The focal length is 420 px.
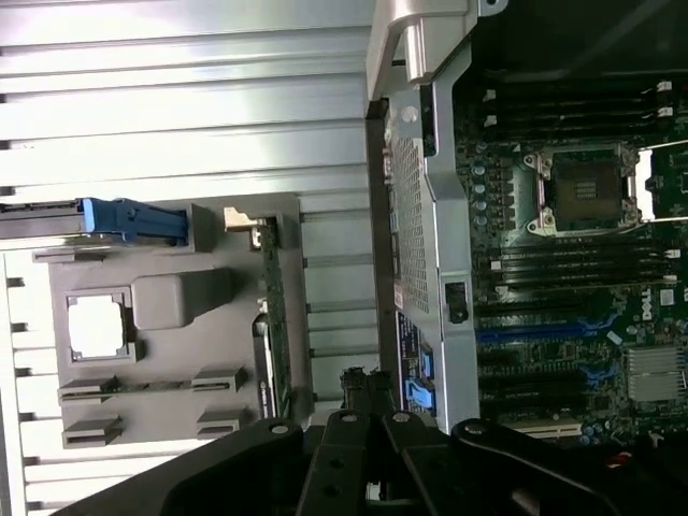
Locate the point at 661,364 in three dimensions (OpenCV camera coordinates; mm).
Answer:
(268, 86, 352)

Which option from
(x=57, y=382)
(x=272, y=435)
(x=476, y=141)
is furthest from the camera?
(x=57, y=382)

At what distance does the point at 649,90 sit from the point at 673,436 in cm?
29.3

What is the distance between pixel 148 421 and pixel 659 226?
0.470 m

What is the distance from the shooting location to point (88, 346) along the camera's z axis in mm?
348

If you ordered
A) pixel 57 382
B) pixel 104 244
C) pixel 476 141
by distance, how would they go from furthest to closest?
pixel 57 382 > pixel 476 141 > pixel 104 244

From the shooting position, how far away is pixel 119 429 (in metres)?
0.365

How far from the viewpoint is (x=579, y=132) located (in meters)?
0.350

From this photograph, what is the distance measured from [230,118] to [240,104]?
1.5cm

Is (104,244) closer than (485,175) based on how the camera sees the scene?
Yes

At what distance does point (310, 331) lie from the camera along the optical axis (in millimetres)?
372

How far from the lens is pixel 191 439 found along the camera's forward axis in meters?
0.369

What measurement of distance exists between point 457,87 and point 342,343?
23.6cm

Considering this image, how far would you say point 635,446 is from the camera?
0.354 meters

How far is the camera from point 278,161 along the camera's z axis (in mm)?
367

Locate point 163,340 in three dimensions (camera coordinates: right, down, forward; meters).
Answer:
(-0.155, 0.067, 0.364)

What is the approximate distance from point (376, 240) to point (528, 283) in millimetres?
132

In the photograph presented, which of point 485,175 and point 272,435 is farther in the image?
point 485,175

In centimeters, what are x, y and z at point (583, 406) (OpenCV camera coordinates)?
(20.5, 12.3, 35.8)

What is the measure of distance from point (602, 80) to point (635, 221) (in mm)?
121

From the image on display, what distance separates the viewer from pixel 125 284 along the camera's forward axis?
361 mm

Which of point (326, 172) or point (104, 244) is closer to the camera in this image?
point (104, 244)

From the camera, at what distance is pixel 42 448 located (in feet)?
1.229
